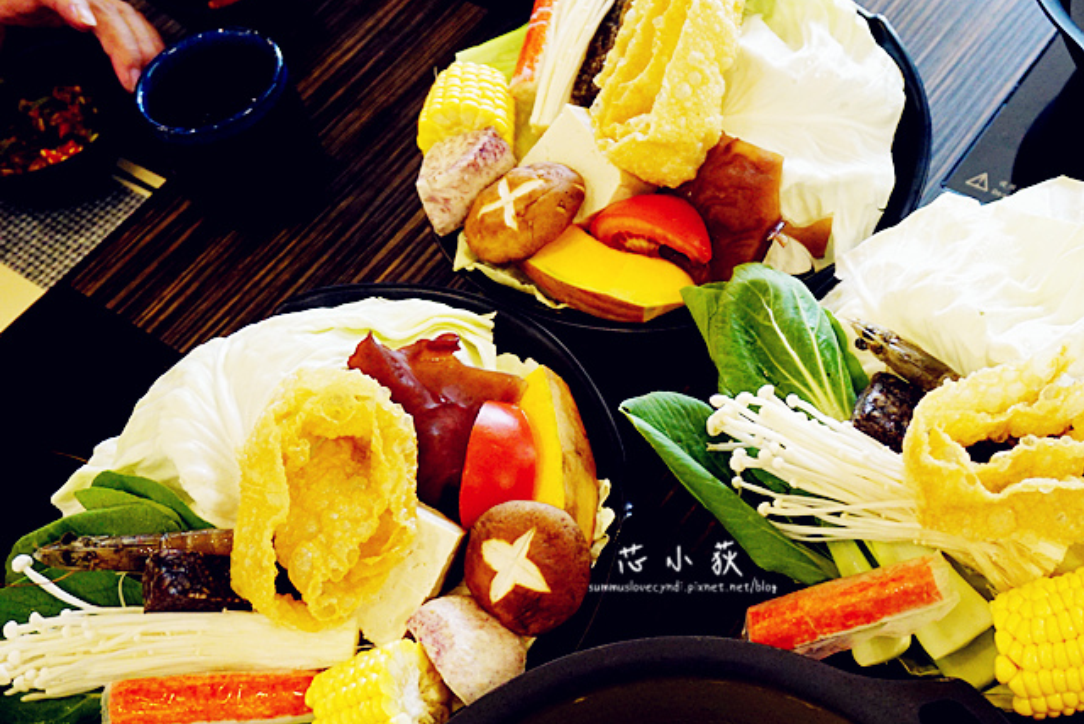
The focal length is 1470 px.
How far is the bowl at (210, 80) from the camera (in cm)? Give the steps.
Opposite edges: (136, 87), (285, 87)
True size ~ 7.9 cm
Apparent size = 285 - 136 = 149 px
Distance from the camera = focal length * true size / apparent size = 1470 * 7.9 / 149 = 77.9 cm
